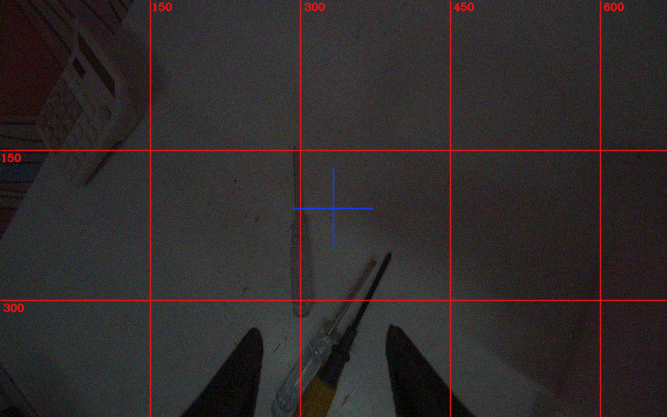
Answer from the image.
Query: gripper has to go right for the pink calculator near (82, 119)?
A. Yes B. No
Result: B
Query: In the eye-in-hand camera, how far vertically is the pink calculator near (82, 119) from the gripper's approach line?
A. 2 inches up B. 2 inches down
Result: A
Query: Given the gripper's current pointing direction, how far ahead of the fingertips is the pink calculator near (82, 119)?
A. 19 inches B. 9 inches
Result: B
